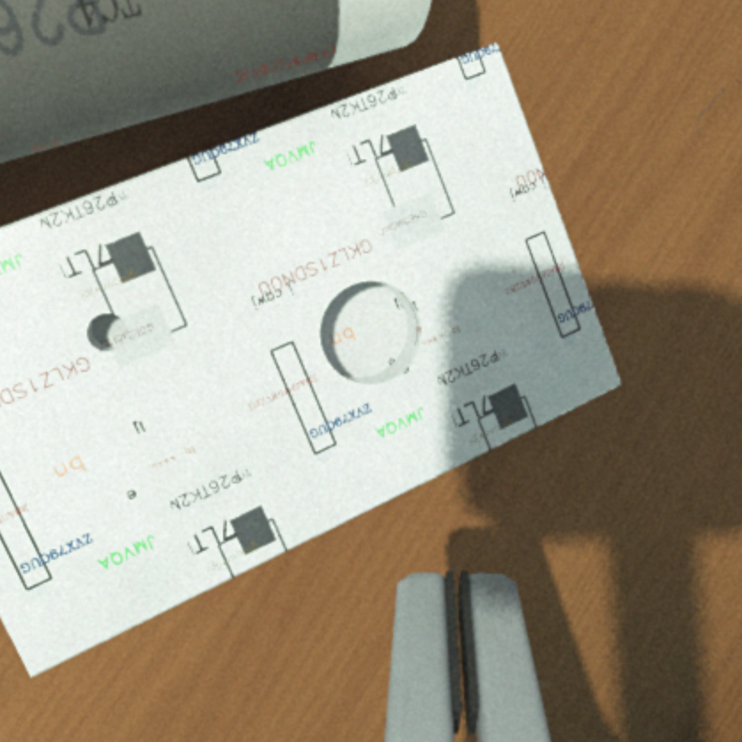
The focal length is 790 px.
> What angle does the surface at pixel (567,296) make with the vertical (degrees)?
90°
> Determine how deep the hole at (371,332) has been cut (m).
0.009 metres
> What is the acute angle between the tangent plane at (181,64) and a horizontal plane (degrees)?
64°
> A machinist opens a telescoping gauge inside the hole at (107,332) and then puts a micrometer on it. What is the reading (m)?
0.006 metres
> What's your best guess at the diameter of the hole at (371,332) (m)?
0.018 metres
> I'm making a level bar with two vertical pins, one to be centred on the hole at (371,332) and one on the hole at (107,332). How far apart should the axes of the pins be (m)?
0.044 metres
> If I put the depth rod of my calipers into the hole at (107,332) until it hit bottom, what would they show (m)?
0.007 metres
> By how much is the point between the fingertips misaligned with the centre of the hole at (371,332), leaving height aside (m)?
0.036 metres
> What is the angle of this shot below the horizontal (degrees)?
75°
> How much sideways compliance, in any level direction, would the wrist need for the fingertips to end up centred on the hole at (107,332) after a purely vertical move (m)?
0.062 metres
